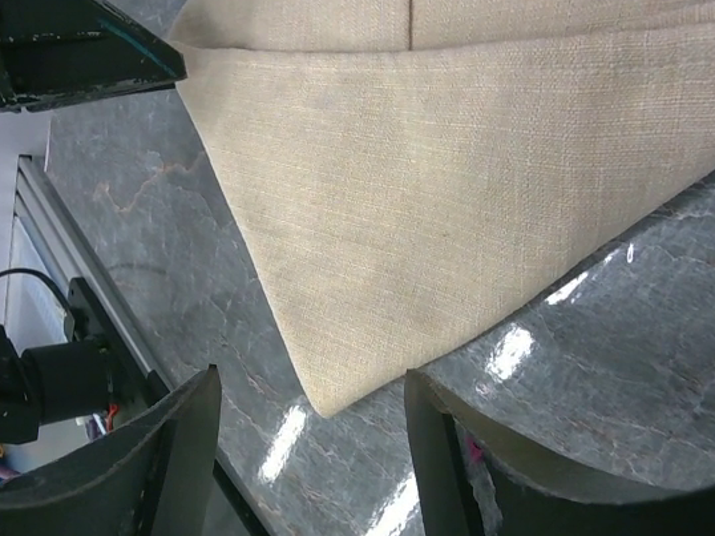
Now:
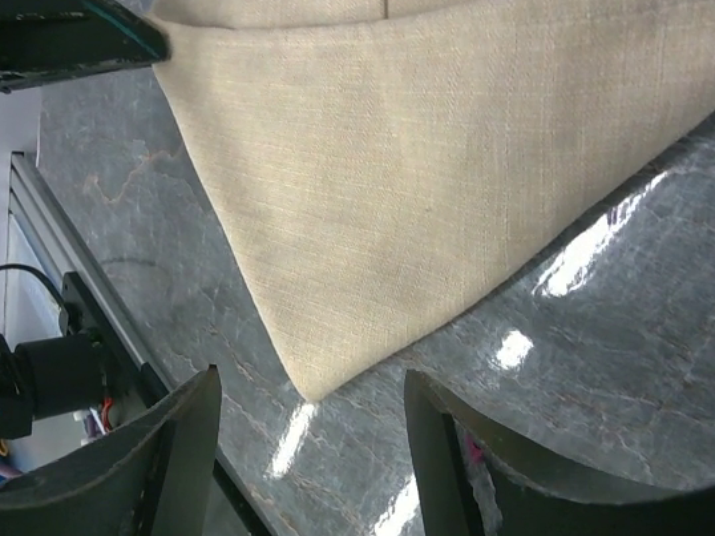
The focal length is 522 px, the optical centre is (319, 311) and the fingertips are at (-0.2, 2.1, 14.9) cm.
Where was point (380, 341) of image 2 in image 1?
[395, 359]
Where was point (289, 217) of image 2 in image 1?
[306, 235]
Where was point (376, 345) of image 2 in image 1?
[391, 363]
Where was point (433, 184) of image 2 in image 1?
[452, 210]
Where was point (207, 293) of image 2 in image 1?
[219, 305]
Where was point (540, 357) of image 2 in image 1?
[553, 383]
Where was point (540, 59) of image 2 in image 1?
[563, 101]
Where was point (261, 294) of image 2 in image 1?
[280, 309]
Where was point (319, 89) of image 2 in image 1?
[340, 113]
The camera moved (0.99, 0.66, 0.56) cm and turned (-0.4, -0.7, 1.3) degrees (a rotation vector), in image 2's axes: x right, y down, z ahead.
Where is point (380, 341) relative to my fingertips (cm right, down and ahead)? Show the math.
Same point in image 1: (395, 359)
Lens distortion: small
Corrected for the turn = (395, 359) rotated by (0.4, 0.7, -1.3) degrees = (403, 354)
Parallax in x = 403 − 380 = 23 px
Pixels from centre = 403 − 319 = 84 px
Depth = (focal length × move right − pixels from centre × move ahead) / parallax = (522 × 0.99 − 84 × 0.56) / 23 = (516.78 − 47.04) / 23 = 469.74 / 23 = 20.4 cm
Right of the camera = (x − centre x) × depth / focal length = (380 − 319) × 20.4 / 522 = 2.4 cm
Down from the camera = (y − centre y) × depth / focal length = (341 − 311) × 20.4 / 522 = 1.2 cm
Offset = (right, down, depth) − fingertips = (2.4, 1.2, 20.4) − (-0.2, 2.1, 14.9) = (2.6, -0.9, 5.5) cm
Is that point where the fingertips would close? no
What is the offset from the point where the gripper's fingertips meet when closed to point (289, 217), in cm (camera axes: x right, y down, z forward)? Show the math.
Same point in image 1: (306, 235)
Lens distortion: small
Corrected for the turn = (306, 235) rotated by (0.4, 0.7, -1.3) degrees = (311, 232)
Parallax in x = 311 − 289 = 22 px
Pixels from centre = 311 − 319 = -8 px
Depth = (focal length × move right − pixels from centre × move ahead) / parallax = (522 × 0.99 − (-8) × 0.56) / 22 = (516.78 − (-4.48)) / 22 = 521.26 / 22 = 23.7 cm
Right of the camera = (x − centre x) × depth / focal length = (289 − 319) × 23.7 / 522 = -1.4 cm
Down from the camera = (y − centre y) × depth / focal length = (217 − 311) × 23.7 / 522 = -4.3 cm
Offset = (right, down, depth) − fingertips = (-1.4, -4.3, 23.7) − (-0.2, 2.1, 14.9) = (-1.2, -6.4, 8.8) cm
Is that point where the fingertips would close? no
